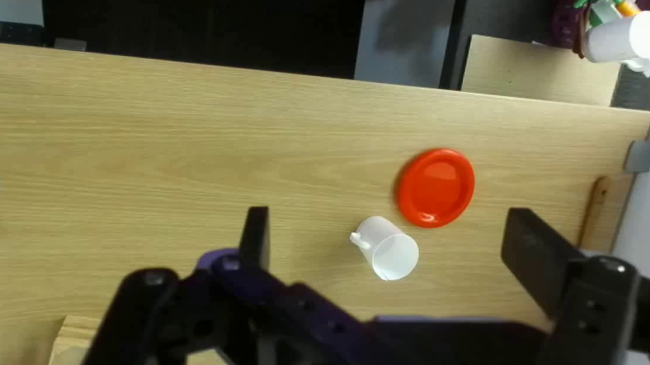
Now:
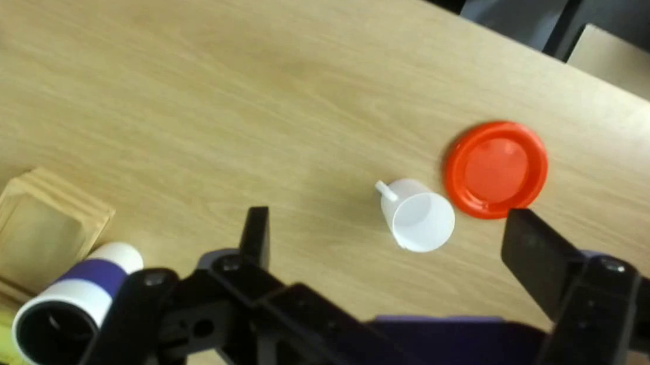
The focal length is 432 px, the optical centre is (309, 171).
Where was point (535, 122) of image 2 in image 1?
[455, 142]
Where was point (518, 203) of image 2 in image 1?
[460, 206]
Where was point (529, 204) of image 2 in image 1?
[468, 204]
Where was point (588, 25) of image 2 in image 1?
[473, 36]
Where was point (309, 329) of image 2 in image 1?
on the gripper
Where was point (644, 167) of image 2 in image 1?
[543, 146]
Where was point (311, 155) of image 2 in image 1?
[291, 225]
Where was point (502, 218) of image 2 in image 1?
[452, 221]
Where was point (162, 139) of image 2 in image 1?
[165, 255]
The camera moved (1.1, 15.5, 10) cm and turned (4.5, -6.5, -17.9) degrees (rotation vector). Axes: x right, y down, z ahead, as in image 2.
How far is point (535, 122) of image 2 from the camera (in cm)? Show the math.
Match in image 1: (455, 142)
Lens distortion: small
Without the rotation = (455, 142) rotated by (-4.5, 6.5, 17.9) degrees = (508, 231)
Disparity in y = 231 - 122 = 109 px
Pixels from centre = 231 - 171 = 60 px
Depth = (focal length * move down - pixels from centre * move ahead) / disparity = (432 * 15.5 - 60 * 10) / 109 = (6696 - 600) / 109 = 6096 / 109 = 55.9 cm
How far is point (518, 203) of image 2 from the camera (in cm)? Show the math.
Match in image 1: (460, 206)
Lens distortion: small
Without the rotation = (460, 206) rotated by (-4.5, 6.5, 17.9) degrees = (494, 298)
Disparity in y = 298 - 203 = 95 px
Pixels from centre = 298 - 171 = 127 px
Depth = (focal length * move down - pixels from centre * move ahead) / disparity = (432 * 15.5 - 127 * 10) / 95 = (6696 - 1270) / 95 = 5426 / 95 = 57.1 cm
